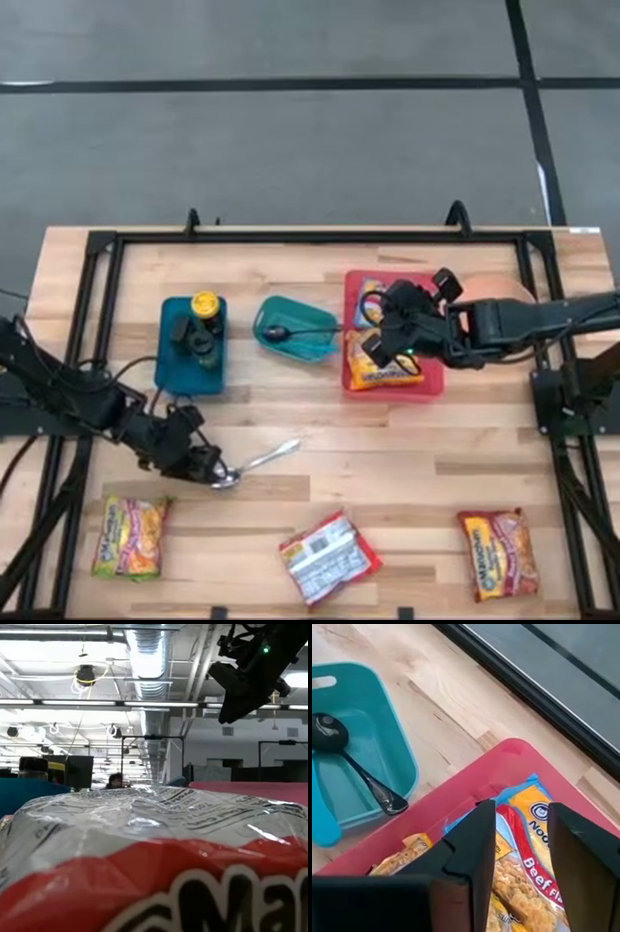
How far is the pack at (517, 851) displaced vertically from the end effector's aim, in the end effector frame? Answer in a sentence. Nudge it 3.8 in down.
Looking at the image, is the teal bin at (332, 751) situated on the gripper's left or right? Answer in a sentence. That's left.
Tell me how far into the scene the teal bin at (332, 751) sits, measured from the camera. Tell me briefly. Roughly 11.5 in.
